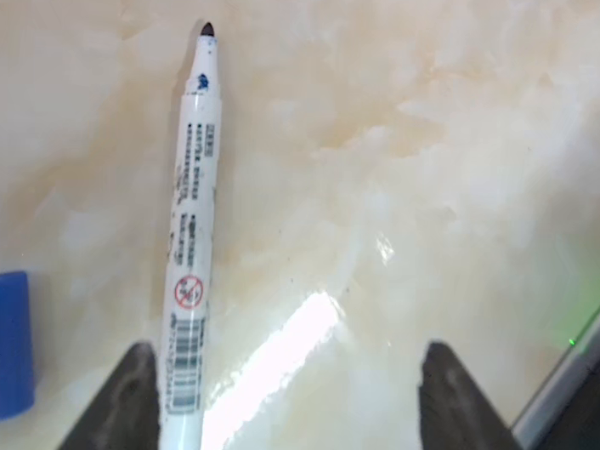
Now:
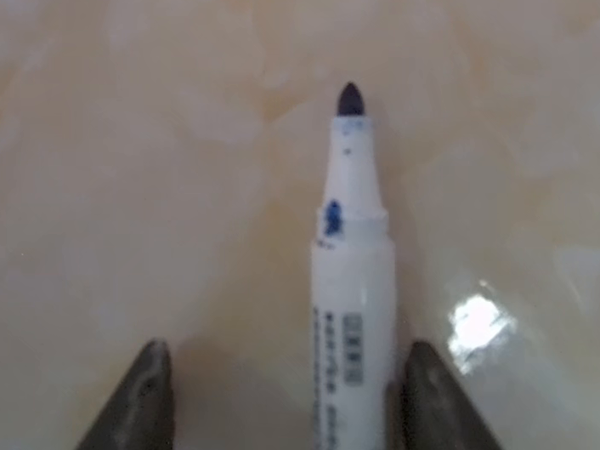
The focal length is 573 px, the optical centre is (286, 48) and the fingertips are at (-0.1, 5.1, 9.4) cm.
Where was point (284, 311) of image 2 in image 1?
[135, 137]
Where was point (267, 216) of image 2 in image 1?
[124, 89]
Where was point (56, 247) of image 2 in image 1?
[1, 108]
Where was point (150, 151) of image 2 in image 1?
[58, 55]
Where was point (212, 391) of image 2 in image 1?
[93, 181]
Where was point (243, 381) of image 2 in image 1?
[109, 175]
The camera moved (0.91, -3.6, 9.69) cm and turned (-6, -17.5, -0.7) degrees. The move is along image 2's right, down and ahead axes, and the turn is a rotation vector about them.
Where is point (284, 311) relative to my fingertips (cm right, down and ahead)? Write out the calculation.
In image 1: (135, 137)
Lens distortion: small
With the camera's turn undone = (135, 137) rotated by (6, 17.5, 0.7) degrees = (313, 73)
Disparity in y = 73 - 311 = -238 px
Pixels from centre = 73 - 48 = 25 px
Depth = (focal length · move down - pixels from centre · move ahead) / disparity = (573 · (-3.6) - 25 · 9.69) / (-238) = (-2062.8 - 242.25) / (-238) = -2305.05 / (-238) = 9.7 cm
Right of the camera ≈ 0.0 cm
Down from the camera ≈ 4.2 cm
From the fingertips = (right, down, depth) - fingertips = (0.0, 4.2, 9.7) - (-0.1, 5.1, 9.4) = (0.1, -0.9, 0.3) cm
Is that point where the fingertips would close? maybe
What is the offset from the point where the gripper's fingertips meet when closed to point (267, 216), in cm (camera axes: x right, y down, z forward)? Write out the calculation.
In image 1: (124, 89)
Lens distortion: small
With the camera's turn undone = (124, 89) rotated by (6, 17.5, 0.7) degrees = (303, 27)
Disparity in y = 27 - 216 = -189 px
Pixels from centre = 27 - 48 = -21 px
Depth = (focal length · move down - pixels from centre · move ahead) / disparity = (573 · (-3.6) - (-21) · 9.69) / (-189) = (-2062.8 - (-203.49)) / (-189) = -1859.31 / (-189) = 9.8 cm
Right of the camera ≈ -0.3 cm
Down from the camera ≈ 2.7 cm
From the fingertips = (right, down, depth) - fingertips = (-0.3, 2.7, 9.8) - (-0.1, 5.1, 9.4) = (-0.2, -2.4, 0.4) cm
Is that point where the fingertips would close? no
